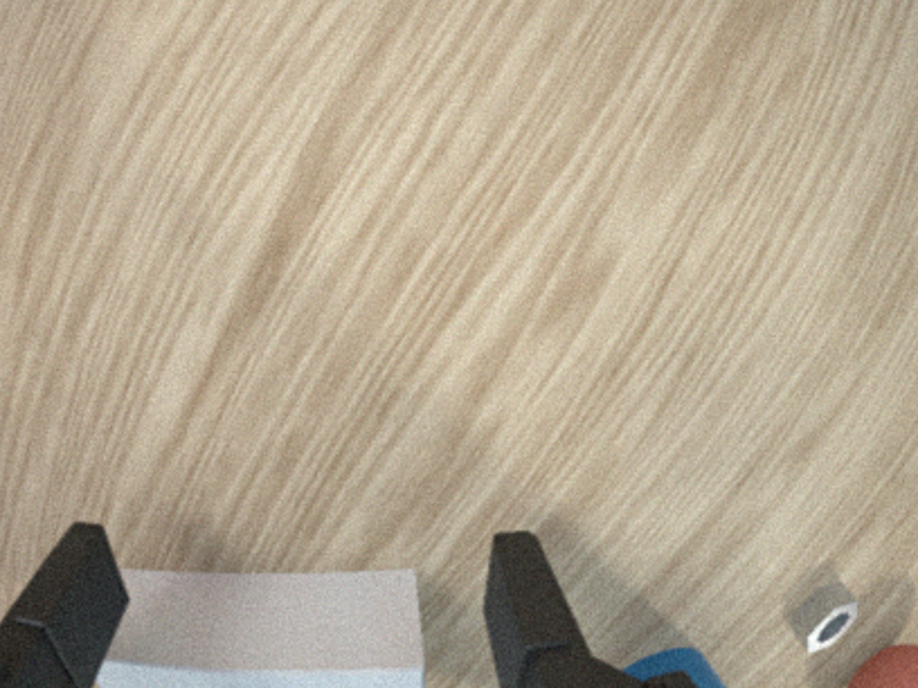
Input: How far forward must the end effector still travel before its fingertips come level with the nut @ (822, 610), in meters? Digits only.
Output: 0.014
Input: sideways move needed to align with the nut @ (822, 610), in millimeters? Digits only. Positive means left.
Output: -186
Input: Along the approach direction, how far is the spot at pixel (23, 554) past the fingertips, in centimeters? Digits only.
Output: 2.4
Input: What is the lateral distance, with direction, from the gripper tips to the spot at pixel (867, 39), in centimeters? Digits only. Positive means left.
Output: -15.1
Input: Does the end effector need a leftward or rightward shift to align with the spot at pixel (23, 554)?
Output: left
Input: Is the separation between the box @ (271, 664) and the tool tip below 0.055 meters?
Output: yes
